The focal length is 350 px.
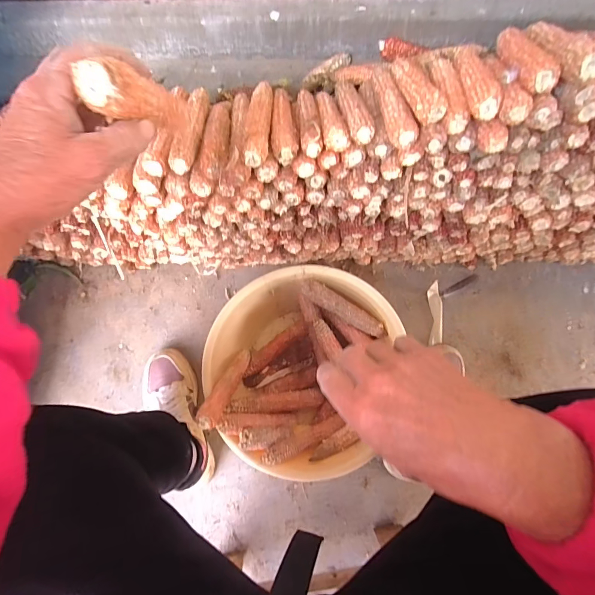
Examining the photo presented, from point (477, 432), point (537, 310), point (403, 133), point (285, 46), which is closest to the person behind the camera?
point (477, 432)

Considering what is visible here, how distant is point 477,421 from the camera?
0.19 meters

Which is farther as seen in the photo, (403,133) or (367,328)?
(367,328)

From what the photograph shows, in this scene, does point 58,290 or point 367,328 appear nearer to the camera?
point 367,328

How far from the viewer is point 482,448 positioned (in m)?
0.18

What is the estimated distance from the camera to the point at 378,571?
1.332 ft

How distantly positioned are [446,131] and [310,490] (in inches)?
24.36

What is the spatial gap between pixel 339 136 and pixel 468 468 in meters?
0.37

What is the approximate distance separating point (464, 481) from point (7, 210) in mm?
292

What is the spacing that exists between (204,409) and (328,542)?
1.188ft

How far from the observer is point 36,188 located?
0.20 metres

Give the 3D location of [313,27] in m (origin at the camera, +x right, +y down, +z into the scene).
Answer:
(0.024, -0.396, 0.514)

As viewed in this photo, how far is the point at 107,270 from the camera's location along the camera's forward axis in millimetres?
730

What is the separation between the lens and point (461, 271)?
0.71 meters

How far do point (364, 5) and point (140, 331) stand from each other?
0.67 meters

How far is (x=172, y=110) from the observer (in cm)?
28.9

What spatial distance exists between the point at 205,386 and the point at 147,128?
416mm

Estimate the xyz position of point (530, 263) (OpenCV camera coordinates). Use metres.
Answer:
(0.470, -0.069, 0.706)

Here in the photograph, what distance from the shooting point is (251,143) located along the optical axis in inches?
15.84

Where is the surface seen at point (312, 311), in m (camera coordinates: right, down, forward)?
(0.027, 0.025, 0.628)

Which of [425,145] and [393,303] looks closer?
[425,145]

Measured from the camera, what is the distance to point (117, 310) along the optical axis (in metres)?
0.71

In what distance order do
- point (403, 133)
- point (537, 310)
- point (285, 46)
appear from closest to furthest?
point (403, 133) < point (285, 46) < point (537, 310)
